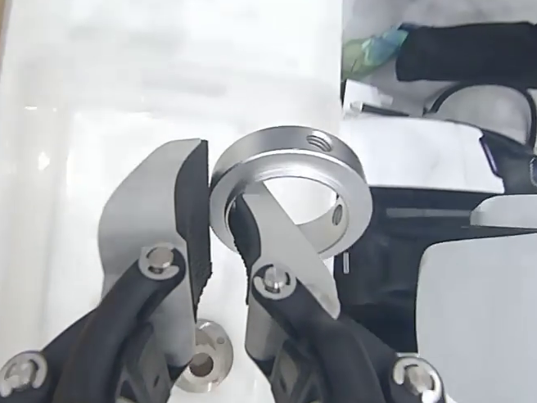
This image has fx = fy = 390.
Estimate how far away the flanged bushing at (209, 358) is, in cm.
28.4
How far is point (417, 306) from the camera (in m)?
0.399
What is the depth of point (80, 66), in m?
0.315
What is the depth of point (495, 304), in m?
0.305
